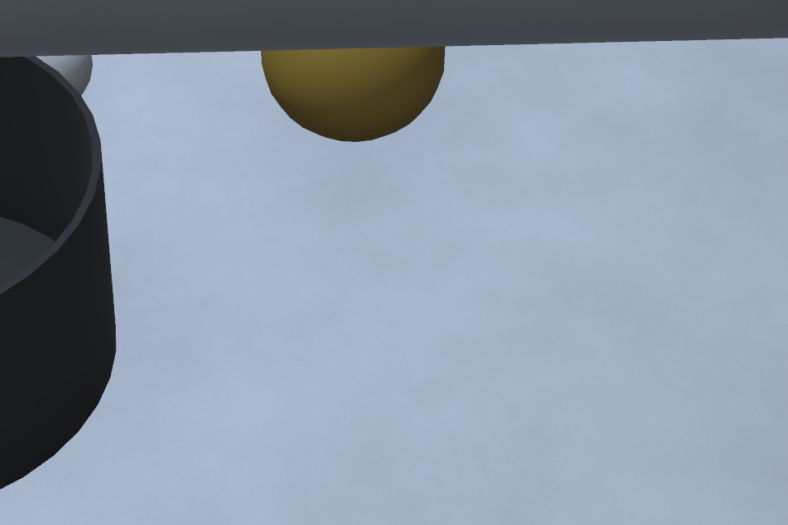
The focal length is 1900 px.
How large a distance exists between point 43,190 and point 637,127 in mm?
263

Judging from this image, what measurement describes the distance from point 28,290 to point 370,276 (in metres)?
0.176

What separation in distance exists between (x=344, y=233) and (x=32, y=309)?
0.180m

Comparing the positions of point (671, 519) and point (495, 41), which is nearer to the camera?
point (495, 41)

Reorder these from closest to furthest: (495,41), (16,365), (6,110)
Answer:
(495,41), (16,365), (6,110)

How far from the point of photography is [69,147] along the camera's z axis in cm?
73.0

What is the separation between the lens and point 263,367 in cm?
73.8

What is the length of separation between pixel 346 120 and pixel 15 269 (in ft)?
0.493

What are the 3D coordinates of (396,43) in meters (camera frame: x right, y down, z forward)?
(0.001, -0.044, 0.379)

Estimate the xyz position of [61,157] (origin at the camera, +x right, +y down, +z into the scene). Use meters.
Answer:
(-0.130, -0.041, 0.741)

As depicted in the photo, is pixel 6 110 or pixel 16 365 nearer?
pixel 16 365

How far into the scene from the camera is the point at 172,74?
868 mm

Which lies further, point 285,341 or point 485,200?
point 485,200

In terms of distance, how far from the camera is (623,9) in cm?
37.4

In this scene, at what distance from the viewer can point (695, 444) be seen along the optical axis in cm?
71.4

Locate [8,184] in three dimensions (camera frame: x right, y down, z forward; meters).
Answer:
(-0.157, -0.032, 0.776)

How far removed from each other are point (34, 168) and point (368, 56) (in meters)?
0.143

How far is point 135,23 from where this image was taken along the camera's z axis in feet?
1.155

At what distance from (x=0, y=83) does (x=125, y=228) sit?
87 millimetres

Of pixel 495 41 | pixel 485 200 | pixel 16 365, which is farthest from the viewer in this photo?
pixel 485 200

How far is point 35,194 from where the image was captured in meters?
0.771

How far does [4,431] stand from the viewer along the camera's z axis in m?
0.674

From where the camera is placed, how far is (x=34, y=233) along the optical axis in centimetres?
78.4
